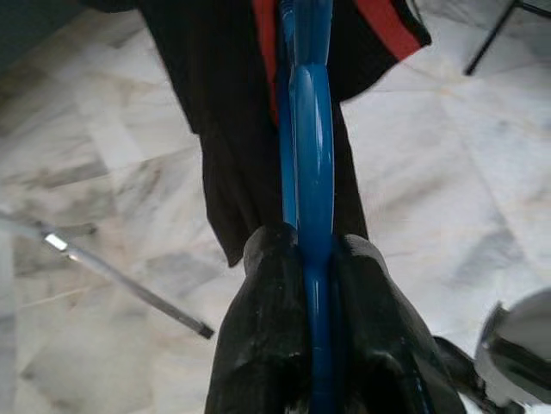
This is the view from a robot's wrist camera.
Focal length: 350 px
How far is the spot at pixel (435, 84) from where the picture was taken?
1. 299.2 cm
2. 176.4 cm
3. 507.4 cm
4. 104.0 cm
4.
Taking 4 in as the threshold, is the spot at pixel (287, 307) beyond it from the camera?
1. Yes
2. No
2.
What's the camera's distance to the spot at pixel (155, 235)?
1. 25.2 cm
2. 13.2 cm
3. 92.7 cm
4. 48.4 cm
3.
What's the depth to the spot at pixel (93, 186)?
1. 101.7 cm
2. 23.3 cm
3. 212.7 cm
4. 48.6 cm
1.
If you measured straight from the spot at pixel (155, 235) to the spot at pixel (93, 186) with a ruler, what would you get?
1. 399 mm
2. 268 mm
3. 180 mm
2.
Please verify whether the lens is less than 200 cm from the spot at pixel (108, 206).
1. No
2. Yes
2.
